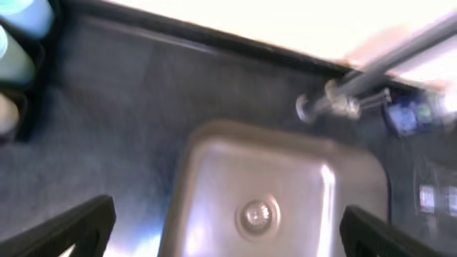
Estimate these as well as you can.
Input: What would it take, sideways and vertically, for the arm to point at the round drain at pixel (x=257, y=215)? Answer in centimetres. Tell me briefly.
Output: Shift it 4.9 cm right and 25.6 cm down.
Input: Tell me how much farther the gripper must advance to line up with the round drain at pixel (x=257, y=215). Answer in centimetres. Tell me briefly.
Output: 22.2 cm ahead.
